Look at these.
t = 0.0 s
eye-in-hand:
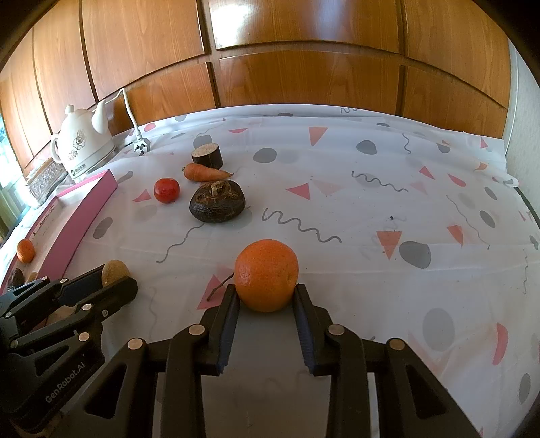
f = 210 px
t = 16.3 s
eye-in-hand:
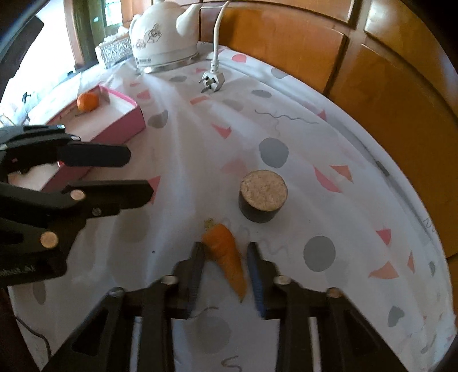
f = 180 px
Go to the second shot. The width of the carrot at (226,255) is 0.7 in.
